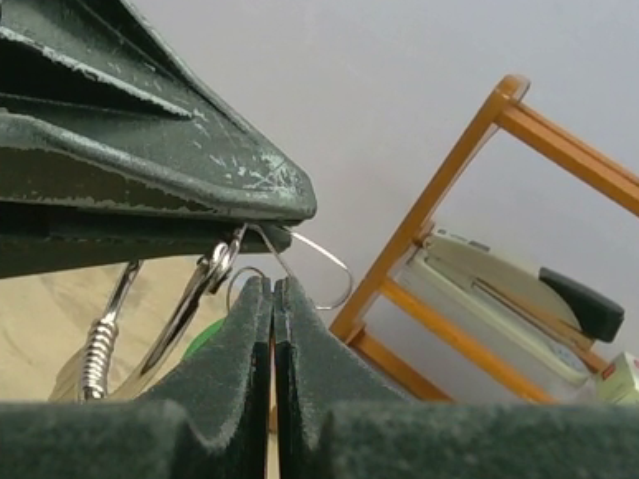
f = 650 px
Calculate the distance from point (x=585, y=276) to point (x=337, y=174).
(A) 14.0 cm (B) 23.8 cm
(B) 23.8 cm
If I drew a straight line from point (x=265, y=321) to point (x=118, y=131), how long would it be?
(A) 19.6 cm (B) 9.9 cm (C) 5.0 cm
(C) 5.0 cm
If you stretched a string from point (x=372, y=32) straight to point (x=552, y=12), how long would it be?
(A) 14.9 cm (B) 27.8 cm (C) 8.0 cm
(A) 14.9 cm
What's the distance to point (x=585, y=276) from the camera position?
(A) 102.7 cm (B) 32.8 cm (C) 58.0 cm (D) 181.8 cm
(C) 58.0 cm
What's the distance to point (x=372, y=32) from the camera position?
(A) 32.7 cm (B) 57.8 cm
(B) 57.8 cm
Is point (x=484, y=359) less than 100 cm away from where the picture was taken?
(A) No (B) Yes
(B) Yes
